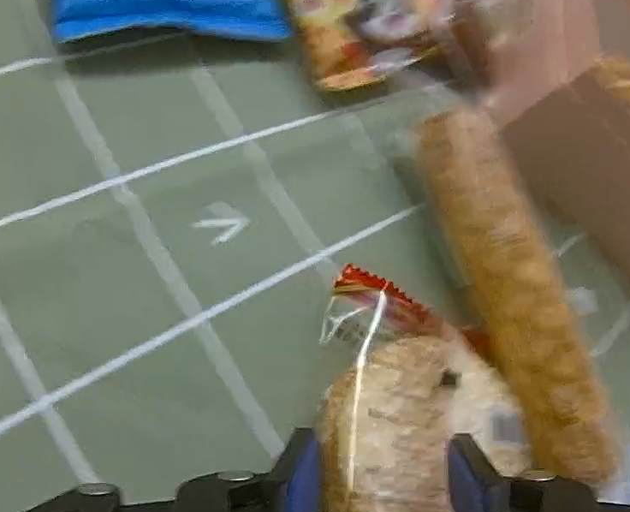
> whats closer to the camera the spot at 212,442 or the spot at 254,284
the spot at 212,442
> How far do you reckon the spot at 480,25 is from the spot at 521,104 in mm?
64 mm
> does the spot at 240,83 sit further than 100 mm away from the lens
yes
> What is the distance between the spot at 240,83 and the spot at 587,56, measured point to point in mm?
141 mm
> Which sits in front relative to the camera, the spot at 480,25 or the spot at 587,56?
the spot at 587,56
